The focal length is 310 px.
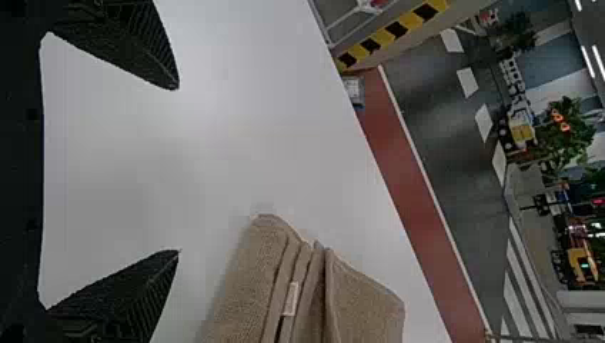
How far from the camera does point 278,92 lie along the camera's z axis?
1.282ft

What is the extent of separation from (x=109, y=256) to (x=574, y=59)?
445.67 inches

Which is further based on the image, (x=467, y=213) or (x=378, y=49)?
(x=467, y=213)

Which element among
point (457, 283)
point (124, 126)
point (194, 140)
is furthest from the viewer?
point (457, 283)

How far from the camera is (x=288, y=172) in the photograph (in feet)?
1.20

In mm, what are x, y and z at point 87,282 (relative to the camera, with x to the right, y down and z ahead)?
(-138, 72, 196)

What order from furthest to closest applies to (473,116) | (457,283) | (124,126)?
(473,116)
(457,283)
(124,126)

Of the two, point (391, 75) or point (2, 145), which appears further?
point (391, 75)

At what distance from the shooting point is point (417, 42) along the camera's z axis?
2.43 metres

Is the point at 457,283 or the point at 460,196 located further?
the point at 460,196

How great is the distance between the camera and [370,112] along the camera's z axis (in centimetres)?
253.5

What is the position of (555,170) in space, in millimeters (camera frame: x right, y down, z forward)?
(6311, 13, 7628)

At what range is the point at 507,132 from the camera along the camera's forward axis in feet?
25.62

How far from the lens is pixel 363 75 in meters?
2.64

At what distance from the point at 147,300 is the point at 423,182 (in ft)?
10.01

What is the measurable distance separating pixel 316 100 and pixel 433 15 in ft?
5.83

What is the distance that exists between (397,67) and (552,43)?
7864mm

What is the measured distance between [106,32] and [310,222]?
0.28m

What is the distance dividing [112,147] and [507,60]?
11.00 meters

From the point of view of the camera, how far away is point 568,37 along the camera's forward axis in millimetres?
8082

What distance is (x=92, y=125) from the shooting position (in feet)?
0.73

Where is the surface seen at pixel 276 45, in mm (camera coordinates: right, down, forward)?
(-36, -167, 413)

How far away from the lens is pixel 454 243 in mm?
3126
